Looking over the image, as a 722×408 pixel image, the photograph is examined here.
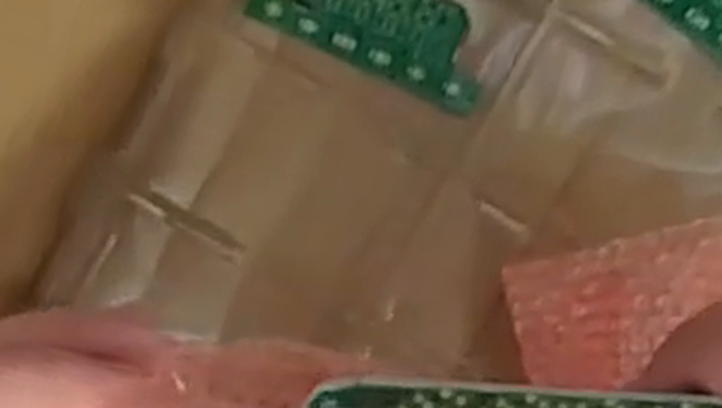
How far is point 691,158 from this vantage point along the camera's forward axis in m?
0.714

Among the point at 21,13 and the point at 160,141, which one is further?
the point at 160,141

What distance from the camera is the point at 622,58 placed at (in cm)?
70.6

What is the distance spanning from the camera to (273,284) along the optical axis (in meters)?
0.811

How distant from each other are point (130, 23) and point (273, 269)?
194 mm

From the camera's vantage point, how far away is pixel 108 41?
67.3 centimetres

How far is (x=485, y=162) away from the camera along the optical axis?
27.35 inches

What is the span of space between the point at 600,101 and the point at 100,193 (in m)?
0.285

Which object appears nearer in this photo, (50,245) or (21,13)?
(21,13)

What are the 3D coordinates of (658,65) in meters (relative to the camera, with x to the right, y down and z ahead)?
(0.161, -0.075, 0.702)

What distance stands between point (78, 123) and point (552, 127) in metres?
0.249

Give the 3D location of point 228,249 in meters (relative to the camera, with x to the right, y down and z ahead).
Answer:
(-0.075, 0.026, 0.756)

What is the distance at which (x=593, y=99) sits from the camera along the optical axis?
0.712 meters

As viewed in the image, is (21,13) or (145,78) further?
(145,78)

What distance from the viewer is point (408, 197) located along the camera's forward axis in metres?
0.729

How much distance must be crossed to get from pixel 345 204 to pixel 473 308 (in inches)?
4.11

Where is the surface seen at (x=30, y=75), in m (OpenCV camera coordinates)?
(-0.147, -0.057, 0.603)

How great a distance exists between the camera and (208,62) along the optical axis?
0.740m

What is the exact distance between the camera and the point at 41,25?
58.5 cm

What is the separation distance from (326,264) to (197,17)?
0.160m

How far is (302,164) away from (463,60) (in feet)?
0.427
